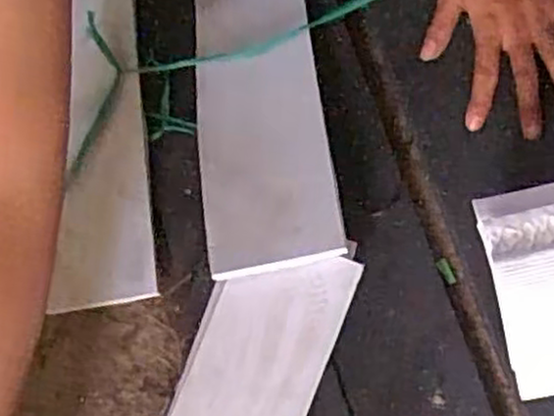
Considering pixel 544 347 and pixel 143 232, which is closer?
pixel 544 347

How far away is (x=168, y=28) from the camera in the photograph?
0.671 m

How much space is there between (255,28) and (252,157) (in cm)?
12.0

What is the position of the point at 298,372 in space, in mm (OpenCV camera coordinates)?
(19, 128, 592)

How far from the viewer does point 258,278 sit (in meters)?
0.608

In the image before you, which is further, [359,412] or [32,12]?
[359,412]

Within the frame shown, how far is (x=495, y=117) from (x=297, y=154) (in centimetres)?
17.4

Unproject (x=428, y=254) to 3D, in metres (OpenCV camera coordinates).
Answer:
(0.131, 0.040, 0.633)

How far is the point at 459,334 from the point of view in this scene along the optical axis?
61.8 centimetres

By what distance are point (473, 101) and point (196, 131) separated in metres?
0.241

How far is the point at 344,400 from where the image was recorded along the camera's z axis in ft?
1.989

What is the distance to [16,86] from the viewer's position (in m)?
0.384

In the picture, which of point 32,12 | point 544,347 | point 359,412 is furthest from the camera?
point 359,412

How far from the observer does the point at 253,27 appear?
66.5 centimetres

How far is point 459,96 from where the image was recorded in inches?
24.97

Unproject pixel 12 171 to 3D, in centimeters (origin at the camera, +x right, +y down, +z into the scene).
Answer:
(-13.3, -1.9, 40.1)

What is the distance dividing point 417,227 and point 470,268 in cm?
5.7

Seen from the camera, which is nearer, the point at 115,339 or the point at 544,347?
the point at 544,347

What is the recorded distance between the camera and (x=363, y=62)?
2.153 ft

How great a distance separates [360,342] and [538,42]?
0.295 m

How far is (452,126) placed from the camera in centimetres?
63.6

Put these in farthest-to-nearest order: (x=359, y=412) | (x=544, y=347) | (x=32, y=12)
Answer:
(x=359, y=412) → (x=544, y=347) → (x=32, y=12)

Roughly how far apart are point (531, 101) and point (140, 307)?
0.372m
